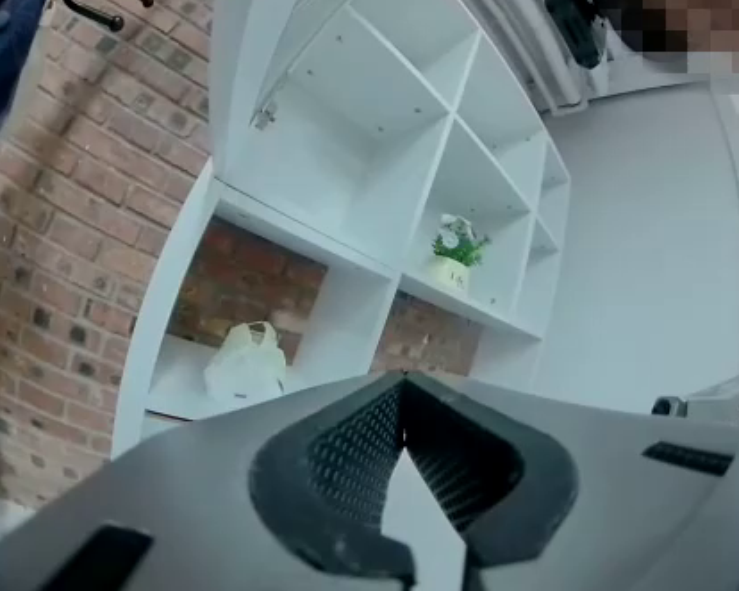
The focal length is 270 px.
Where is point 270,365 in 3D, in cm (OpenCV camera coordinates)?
(-13.4, 9.6, 36.4)

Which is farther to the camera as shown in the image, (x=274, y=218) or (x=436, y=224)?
(x=436, y=224)

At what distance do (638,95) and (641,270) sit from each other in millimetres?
1071

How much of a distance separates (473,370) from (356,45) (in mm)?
1046

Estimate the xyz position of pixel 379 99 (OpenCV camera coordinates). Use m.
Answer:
(0.010, -0.389, 0.448)

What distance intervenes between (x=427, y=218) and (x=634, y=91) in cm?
156.0

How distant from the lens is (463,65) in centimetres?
43.2

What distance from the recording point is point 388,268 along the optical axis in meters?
0.40

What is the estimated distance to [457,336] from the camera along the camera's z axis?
104.9cm

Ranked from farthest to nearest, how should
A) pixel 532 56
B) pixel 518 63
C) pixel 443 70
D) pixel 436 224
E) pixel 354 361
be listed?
pixel 518 63
pixel 532 56
pixel 436 224
pixel 443 70
pixel 354 361

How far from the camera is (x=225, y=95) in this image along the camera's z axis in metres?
0.10

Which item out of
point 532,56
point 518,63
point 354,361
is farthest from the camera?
point 518,63

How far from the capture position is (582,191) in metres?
0.99

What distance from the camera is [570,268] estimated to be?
0.98 metres

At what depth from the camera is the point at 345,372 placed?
1.404 feet

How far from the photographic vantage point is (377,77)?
39.3 cm

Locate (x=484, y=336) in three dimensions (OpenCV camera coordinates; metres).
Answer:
(0.435, 0.169, 0.983)

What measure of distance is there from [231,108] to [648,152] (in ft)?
5.29

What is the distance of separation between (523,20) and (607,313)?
1.34m

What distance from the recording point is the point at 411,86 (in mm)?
385

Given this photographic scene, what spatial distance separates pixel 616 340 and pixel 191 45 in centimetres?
157.3

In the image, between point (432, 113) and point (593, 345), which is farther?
point (593, 345)

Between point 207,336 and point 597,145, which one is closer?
point 207,336
